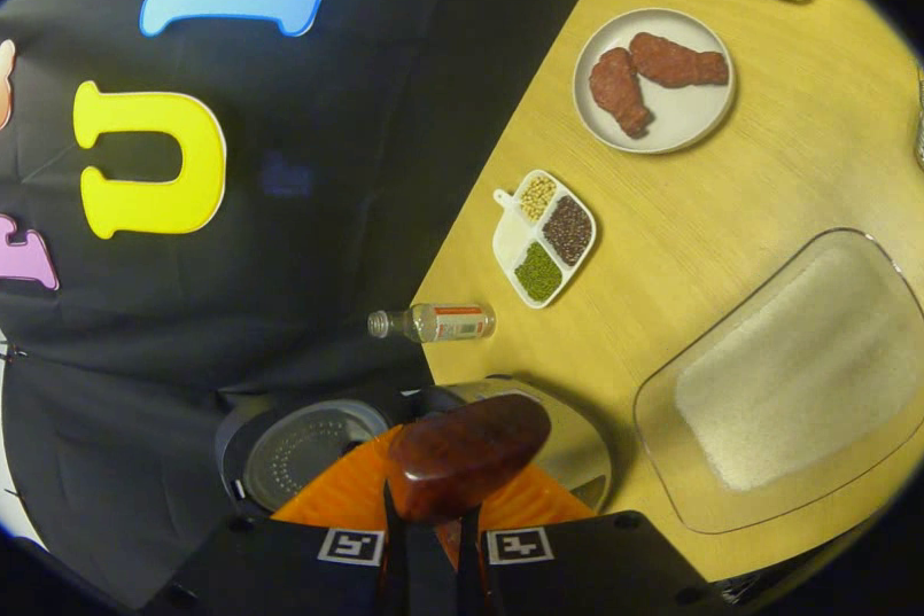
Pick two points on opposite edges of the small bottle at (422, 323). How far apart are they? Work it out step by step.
Actual span ≈ 19.8 cm
Edges: (367, 323), (495, 323)
Span in pixels = 495 − 367 = 128 px
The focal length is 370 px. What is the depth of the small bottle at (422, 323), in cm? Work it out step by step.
Depth = focal length × actual span / span in pixels = 370 × 19.8 / 128 = 57.2 cm
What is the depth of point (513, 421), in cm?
7.8
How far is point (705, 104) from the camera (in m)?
0.243
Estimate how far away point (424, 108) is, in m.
0.546
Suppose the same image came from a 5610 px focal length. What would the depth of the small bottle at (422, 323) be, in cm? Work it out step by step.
Depth = focal length × actual span / span in pixels = 5610 × 19.8 / 128 = 867.8 cm
